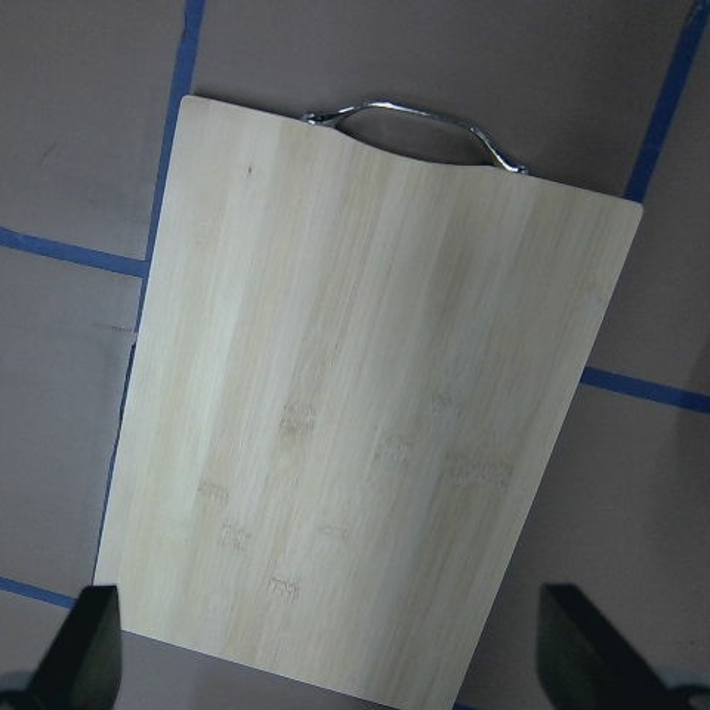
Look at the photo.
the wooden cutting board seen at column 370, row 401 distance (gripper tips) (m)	0.233
